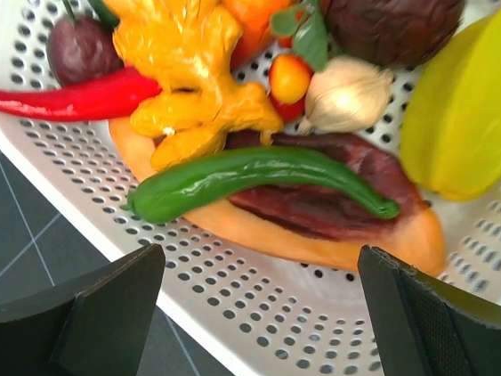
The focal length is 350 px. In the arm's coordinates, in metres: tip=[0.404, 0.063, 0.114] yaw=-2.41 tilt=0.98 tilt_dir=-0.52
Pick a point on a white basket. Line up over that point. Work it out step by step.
White basket: pixel (286, 324)
Spot straight below the gripper: (306, 247)
Error right in the image ≈ -0.008 m
Error up in the image ≈ -0.044 m
Image right, in the arm's axes = (cos(yaw), sin(yaw)) = (cos(-2.41), sin(-2.41)) = (-0.744, -0.668)
Image up, in the arm's axes = (-sin(yaw), cos(yaw)) = (0.668, -0.744)
Move = error right × image right + error up × image up = -0.008 × (-0.744, -0.668) + (-0.044) × (0.668, -0.744) = (-0.023, 0.038) m
Target = tip + move = (0.404, 0.063) + (-0.023, 0.038) = (0.381, 0.101) m
Length of the move = √((-0.023)² + 0.038²) = 0.044 m
Lined up before moving (within 0.02 m)? 0.044 ≥ 0.02, so no
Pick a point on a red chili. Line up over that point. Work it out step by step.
Red chili: pixel (114, 95)
Spot straight below the gripper: (306, 247)
Error right in the image ≈ -0.123 m
Error up in the image ≈ 0.098 m
Image right, in the arm's axes = (cos(yaw), sin(yaw)) = (cos(-2.41), sin(-2.41)) = (-0.744, -0.668)
Image up, in the arm's axes = (-sin(yaw), cos(yaw)) = (0.668, -0.744)
Move = error right × image right + error up × image up = -0.123 × (-0.744, -0.668) + 0.098 × (0.668, -0.744) = (0.157, 0.009) m
Target = tip + move = (0.404, 0.063) + (0.157, 0.009) = (0.561, 0.072) m
Length of the move = √(0.157² + 0.009²) = 0.157 m
Lined up before moving (within 0.02 m)? 0.157 ≥ 0.02, so no
